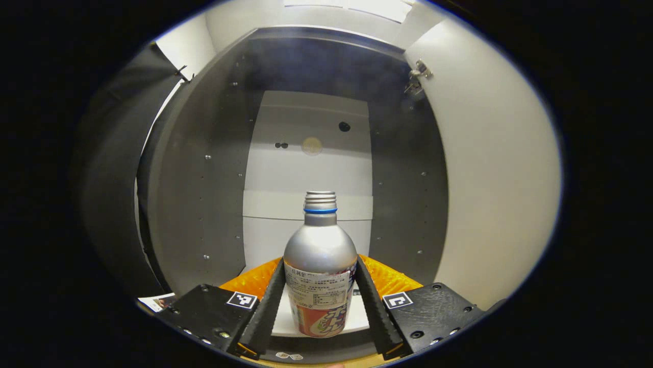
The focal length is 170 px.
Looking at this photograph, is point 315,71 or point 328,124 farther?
point 328,124

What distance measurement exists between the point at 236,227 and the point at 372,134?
456 mm

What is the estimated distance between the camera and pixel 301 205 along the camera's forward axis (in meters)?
0.391

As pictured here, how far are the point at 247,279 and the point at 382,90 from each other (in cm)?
51.0

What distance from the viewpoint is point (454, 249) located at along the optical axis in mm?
149

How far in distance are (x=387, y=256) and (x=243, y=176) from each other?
15.76 inches

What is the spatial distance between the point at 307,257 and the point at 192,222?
16.1 cm

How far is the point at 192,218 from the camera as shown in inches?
5.83

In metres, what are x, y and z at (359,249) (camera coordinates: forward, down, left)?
(0.401, 0.196, -0.092)

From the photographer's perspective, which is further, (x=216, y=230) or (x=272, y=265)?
(x=216, y=230)

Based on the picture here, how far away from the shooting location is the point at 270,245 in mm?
363

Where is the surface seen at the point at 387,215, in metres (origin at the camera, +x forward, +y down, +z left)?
(0.344, 0.080, -0.142)

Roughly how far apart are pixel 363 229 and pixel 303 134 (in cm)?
33.4

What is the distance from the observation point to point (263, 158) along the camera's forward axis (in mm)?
396

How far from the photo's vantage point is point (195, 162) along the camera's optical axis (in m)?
0.153

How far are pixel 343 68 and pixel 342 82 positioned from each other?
72 mm

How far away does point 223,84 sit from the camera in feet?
0.538

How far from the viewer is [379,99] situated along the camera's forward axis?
38.7cm

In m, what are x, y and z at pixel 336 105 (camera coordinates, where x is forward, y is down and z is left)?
(0.465, -0.287, -0.038)

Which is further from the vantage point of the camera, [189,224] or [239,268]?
[239,268]

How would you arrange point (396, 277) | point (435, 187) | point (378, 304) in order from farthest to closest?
point (435, 187) > point (396, 277) > point (378, 304)

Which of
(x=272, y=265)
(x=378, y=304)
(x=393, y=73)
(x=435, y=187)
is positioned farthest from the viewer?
(x=393, y=73)

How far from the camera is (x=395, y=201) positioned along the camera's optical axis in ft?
1.052
